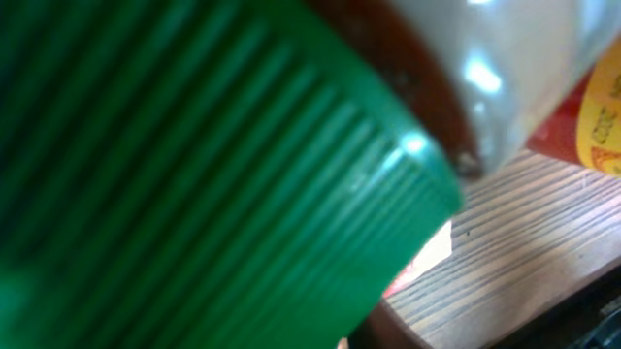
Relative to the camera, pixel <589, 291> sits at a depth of 30.6 cm.
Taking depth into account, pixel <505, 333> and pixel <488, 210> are 17.3 cm apart.
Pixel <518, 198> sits 17.0 cm from the camera.
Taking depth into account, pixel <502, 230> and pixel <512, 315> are 12.5 cm apart.
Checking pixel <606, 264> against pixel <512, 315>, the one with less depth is pixel <512, 315>.
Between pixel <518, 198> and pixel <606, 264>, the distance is 22.5 cm.
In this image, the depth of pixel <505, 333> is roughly 26.7 cm.
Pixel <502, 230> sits 17.9 cm from the camera.
